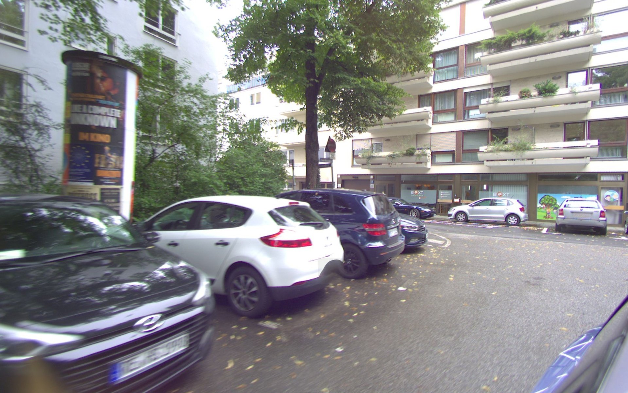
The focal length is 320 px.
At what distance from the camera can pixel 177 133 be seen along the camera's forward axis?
9.67 m

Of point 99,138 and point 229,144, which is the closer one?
point 99,138

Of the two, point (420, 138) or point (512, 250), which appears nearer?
point (512, 250)

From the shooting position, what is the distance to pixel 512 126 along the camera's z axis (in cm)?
1977

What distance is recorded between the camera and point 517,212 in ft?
55.3

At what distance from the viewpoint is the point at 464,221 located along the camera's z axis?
17950 mm

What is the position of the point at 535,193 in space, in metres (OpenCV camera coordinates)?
(13.27, 0.03, 19.06)

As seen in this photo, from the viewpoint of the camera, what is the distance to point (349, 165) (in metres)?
26.8

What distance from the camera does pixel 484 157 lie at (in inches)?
762

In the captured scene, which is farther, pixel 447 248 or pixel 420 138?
pixel 420 138

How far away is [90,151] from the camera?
6.67 metres

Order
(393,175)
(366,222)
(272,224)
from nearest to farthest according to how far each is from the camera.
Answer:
1. (272,224)
2. (366,222)
3. (393,175)

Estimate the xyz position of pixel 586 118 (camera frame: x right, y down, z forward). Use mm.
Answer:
(15053, -3901, 17685)

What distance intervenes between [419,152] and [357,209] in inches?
674

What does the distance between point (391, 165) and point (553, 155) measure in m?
9.21

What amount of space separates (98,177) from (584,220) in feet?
54.8

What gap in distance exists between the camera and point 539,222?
58.0ft

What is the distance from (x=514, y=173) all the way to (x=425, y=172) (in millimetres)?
5405

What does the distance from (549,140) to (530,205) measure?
374cm

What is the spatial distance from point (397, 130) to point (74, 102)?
21.1m

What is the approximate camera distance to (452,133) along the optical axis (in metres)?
21.9

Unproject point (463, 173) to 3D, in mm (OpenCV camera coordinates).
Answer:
(10172, -1220, 21518)

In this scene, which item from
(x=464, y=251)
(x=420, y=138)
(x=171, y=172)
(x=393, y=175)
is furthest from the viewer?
(x=393, y=175)
